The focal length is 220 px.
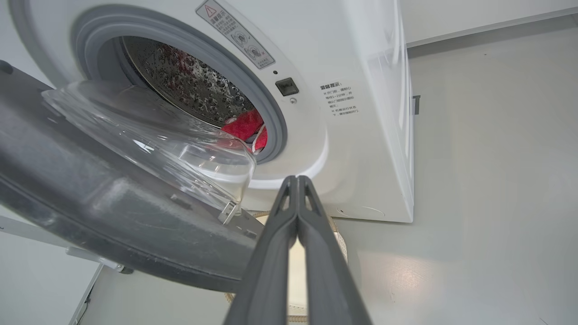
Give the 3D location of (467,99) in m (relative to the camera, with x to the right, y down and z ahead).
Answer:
(0.542, -0.242, 0.660)

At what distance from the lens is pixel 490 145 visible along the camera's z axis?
561 millimetres

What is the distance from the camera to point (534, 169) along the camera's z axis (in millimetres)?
488

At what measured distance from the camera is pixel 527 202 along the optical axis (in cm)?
46.1

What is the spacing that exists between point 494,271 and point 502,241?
67mm

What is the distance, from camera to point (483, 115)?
2.003 ft

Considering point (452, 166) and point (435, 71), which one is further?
point (435, 71)

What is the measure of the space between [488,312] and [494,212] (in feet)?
0.694

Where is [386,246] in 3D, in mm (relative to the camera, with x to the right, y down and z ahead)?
(242, 167, 548)

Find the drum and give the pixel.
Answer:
[194, 76]

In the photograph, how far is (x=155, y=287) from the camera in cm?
81.7

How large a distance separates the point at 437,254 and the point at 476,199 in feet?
0.539

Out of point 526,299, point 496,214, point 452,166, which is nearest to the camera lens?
point 526,299

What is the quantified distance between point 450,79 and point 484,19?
179mm

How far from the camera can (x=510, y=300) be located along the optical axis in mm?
394

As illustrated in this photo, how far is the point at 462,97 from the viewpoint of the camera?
671 millimetres

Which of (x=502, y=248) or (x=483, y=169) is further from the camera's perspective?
(x=483, y=169)

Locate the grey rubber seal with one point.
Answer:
(271, 114)

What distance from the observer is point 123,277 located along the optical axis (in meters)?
0.926
